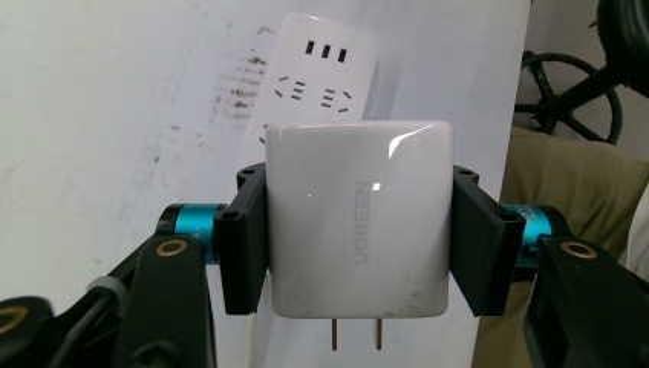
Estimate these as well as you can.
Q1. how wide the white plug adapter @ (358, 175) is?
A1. Maybe 4.8 centimetres.

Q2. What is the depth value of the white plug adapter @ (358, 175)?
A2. 8.7 centimetres from the camera.

